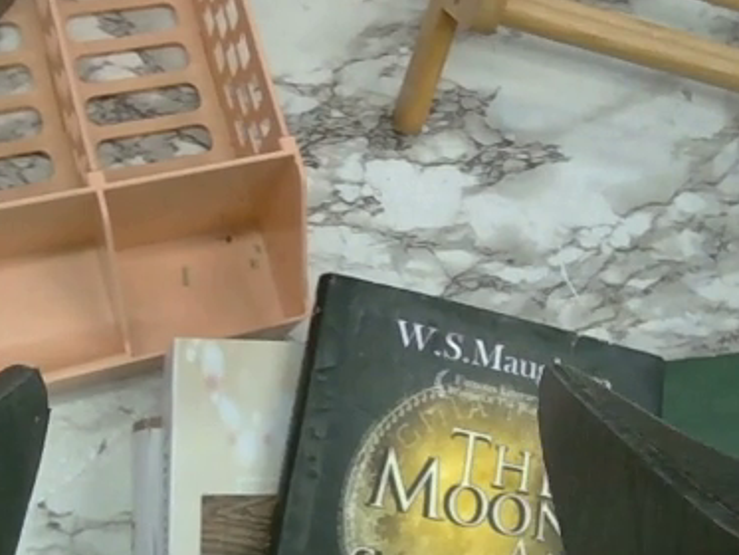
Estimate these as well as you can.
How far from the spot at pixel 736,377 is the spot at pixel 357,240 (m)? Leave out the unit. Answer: 0.196
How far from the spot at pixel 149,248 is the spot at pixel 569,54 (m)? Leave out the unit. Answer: 0.284
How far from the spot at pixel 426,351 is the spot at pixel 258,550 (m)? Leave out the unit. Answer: 0.099
